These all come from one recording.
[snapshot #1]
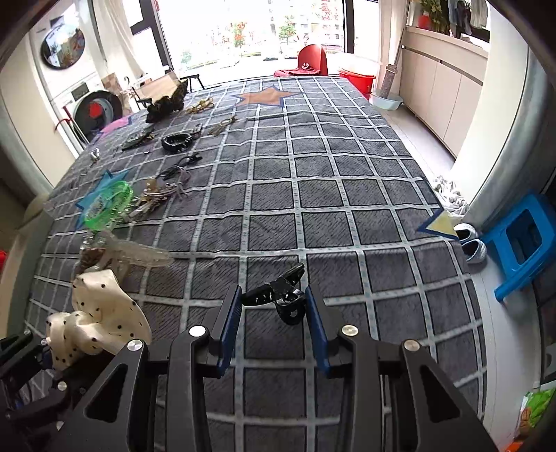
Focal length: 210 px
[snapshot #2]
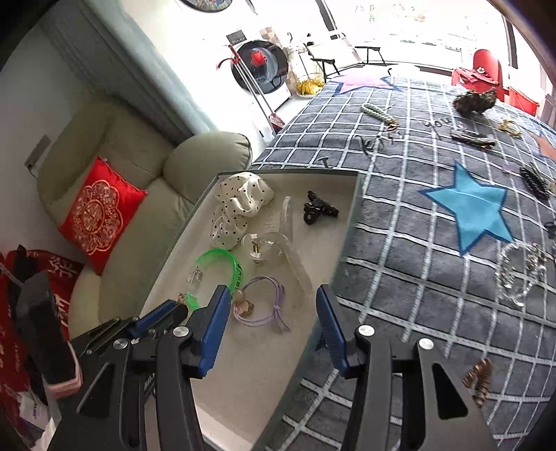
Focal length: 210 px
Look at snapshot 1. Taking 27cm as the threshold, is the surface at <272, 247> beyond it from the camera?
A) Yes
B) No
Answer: B
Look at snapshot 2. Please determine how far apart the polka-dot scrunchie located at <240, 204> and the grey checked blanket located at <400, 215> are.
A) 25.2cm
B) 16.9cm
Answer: B
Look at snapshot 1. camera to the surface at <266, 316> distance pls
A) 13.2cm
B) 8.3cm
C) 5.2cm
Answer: A
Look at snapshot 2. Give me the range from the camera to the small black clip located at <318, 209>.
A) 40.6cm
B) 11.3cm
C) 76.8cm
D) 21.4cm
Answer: D
